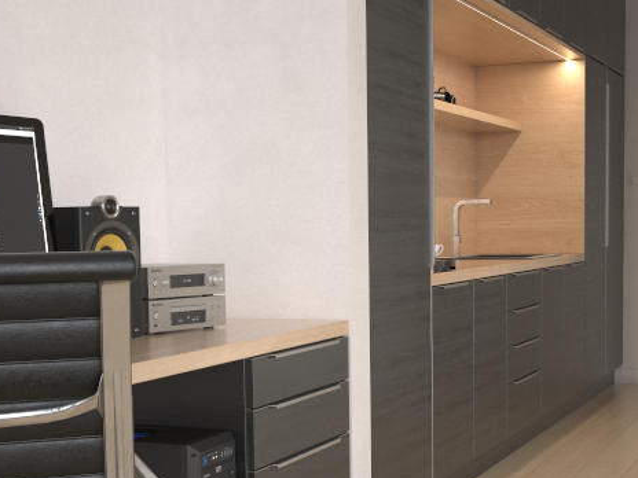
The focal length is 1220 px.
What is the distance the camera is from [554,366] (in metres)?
5.94

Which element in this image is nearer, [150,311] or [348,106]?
[150,311]

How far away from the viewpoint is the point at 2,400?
1.57 metres

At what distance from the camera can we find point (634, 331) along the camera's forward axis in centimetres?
768

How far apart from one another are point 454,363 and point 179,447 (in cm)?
187

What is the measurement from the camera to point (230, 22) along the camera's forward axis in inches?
143

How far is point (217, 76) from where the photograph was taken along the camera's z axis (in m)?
3.66

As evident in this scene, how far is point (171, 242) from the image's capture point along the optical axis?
3733 mm

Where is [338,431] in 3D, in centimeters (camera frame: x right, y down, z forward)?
(6, 55, 343)

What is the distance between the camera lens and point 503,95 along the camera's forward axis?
6741 mm

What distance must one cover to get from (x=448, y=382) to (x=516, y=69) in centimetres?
281

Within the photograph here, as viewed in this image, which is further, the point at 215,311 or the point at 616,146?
the point at 616,146

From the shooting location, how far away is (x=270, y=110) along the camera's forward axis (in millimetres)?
3591

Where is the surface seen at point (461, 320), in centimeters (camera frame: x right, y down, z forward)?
(53, 30, 451)

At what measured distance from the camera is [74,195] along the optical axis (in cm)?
329

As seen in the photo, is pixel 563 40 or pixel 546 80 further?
pixel 546 80

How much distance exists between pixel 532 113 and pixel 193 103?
337cm

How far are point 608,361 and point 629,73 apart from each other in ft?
5.94

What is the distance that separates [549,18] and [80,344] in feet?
15.0

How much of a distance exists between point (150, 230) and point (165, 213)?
0.10 m

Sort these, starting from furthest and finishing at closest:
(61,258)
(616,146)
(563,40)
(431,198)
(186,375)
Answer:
(616,146), (563,40), (431,198), (186,375), (61,258)

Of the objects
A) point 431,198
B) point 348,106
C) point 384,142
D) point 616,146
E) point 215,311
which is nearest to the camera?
point 215,311

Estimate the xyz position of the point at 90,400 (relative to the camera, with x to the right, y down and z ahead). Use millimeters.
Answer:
(-299, 211, 1576)
